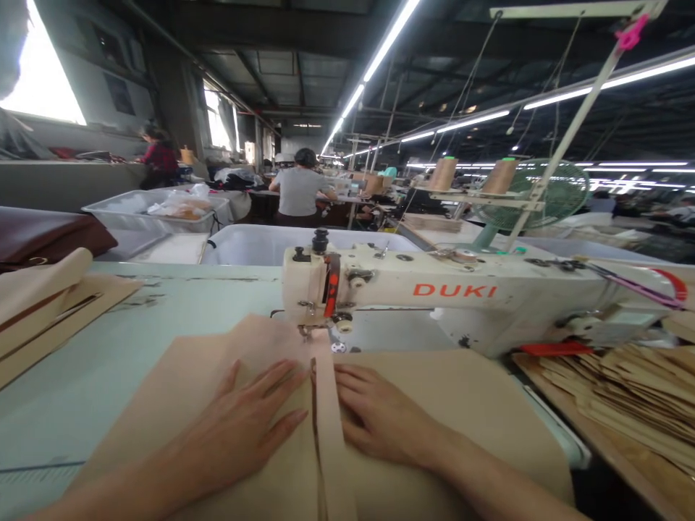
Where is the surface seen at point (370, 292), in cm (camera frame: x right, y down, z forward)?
(2.5, 4.8, 26.1)

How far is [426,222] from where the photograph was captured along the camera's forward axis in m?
1.42

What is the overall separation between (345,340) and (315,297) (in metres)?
0.18

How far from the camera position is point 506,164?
0.55 meters

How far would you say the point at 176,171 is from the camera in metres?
3.19

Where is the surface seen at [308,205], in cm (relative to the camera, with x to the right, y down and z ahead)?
(-31.4, -58.7, 175.8)

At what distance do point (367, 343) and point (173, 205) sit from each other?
141.9 cm

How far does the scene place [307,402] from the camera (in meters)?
0.27

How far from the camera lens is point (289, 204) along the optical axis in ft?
5.66

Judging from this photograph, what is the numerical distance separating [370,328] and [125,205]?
1979 millimetres

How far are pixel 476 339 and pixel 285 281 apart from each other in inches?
13.62

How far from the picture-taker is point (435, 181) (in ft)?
2.01

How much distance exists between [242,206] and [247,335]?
1.69 metres

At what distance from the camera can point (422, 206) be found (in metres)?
1.57

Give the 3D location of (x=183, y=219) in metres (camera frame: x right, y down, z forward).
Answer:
(-0.920, -0.307, 1.190)

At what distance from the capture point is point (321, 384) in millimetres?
284

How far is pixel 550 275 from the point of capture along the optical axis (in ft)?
1.00

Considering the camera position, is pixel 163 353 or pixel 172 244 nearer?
pixel 163 353

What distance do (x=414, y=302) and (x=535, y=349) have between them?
226 mm
